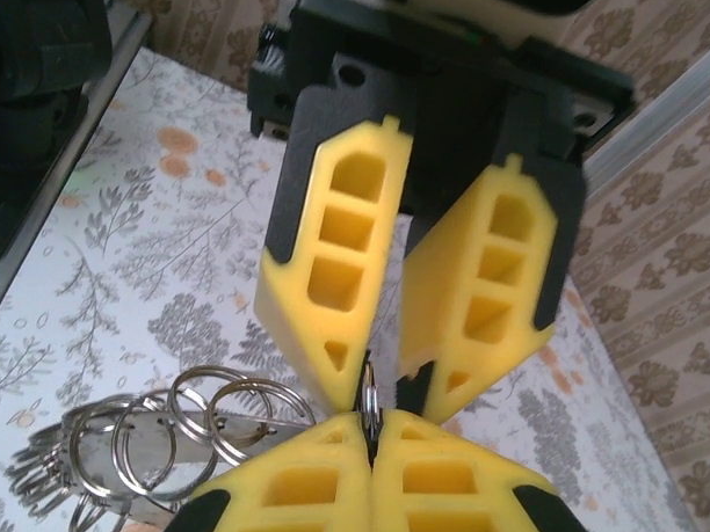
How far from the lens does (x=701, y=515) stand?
21.39 inches

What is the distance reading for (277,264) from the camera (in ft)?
0.31

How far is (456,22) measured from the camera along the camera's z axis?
11.7cm

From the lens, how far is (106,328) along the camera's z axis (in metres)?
0.31

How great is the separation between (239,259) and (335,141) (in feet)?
1.06

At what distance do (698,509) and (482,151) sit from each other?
67.1cm

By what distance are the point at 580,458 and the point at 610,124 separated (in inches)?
18.27

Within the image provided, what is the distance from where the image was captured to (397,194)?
0.10 m

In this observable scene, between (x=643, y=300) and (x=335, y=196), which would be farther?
(x=643, y=300)

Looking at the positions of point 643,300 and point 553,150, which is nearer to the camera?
point 553,150

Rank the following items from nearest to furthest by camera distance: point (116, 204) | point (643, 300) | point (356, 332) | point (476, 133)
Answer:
point (356, 332) → point (476, 133) → point (116, 204) → point (643, 300)

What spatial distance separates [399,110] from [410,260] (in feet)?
0.20

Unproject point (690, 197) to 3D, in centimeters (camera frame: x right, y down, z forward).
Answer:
(50.4, -10.3, 66.1)

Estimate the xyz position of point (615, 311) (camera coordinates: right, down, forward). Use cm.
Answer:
(41.8, 7.3, 71.4)

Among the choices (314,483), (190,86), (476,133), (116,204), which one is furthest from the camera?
(190,86)

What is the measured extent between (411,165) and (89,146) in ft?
1.19

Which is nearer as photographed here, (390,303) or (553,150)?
(553,150)

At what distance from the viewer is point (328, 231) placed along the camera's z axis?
0.10m

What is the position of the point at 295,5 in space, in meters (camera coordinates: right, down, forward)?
(-0.014, -0.062, 0.107)

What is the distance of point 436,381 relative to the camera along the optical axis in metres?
0.10

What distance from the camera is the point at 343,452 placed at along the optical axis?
7.4 centimetres

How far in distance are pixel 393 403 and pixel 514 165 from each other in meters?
0.32

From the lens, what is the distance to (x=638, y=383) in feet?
2.14
